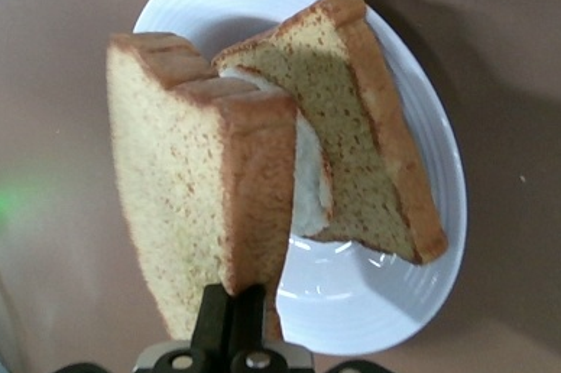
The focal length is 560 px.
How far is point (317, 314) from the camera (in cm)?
30.9
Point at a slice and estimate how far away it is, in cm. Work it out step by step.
Position in the image: (324, 57)
Opposite edges: (283, 22), (410, 261)
Apparent size = sqrt((410 - 283)^2 + (261 - 22)^2) = 271 px
True size ≈ 11.1 cm
Distance = focal length * true size / apparent size = 560 * 11.1 / 271 = 22.9 cm
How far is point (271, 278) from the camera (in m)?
0.155
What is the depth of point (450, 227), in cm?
23.3
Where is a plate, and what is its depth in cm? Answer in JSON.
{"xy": [350, 299], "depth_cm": 29.1}
